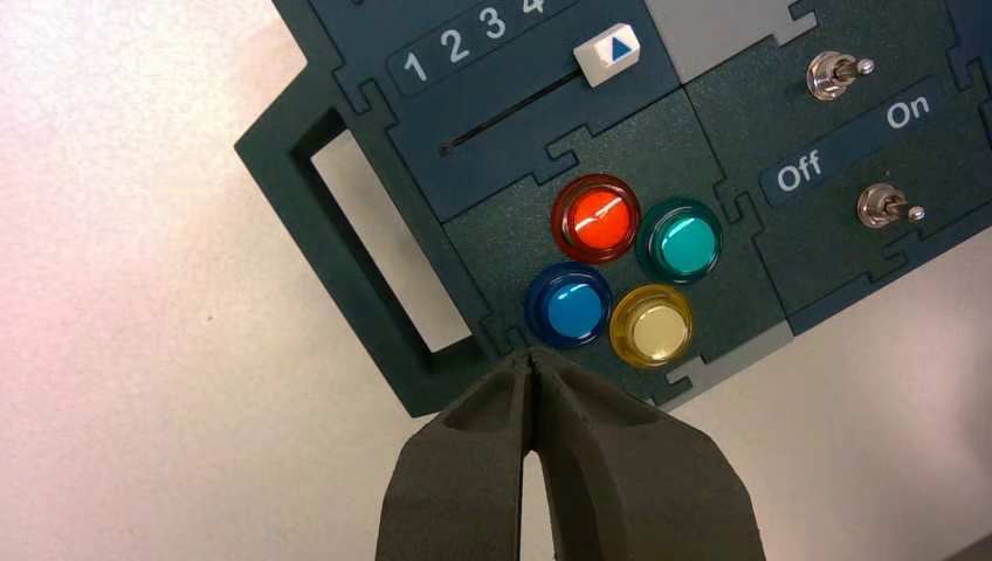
Let's figure out how wide the red button at x=597, y=209 is. Reply in plain English.
3.1 cm wide.
Any idea how wide the yellow button at x=652, y=316 is? Reply in plain English.
3.0 cm wide.
Hey, how wide's the teal-green button at x=687, y=240? Reply in plain English.
I'd say 2.2 cm.
